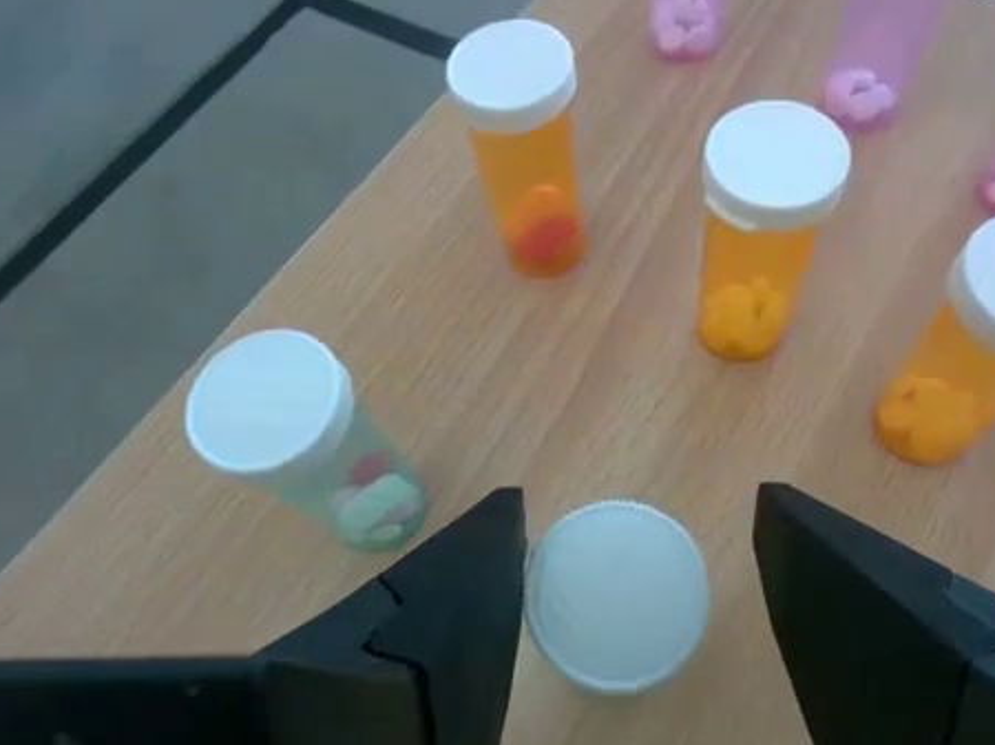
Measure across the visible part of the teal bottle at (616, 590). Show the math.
Real span ~ 2.6 cm
Endpoints: (616, 500), (616, 695)
Apparent span = 695 - 500 = 195 px
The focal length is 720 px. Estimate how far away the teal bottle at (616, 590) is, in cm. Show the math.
Depth = focal length * real span / apparent span = 720 * 2.6 / 195 = 9.6 cm
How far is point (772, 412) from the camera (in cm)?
17.4
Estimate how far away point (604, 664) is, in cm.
9.5
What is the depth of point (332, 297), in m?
0.198
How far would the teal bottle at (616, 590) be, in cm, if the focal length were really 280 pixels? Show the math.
Depth = focal length * real span / apparent span = 280 * 2.6 / 195 = 3.7 cm
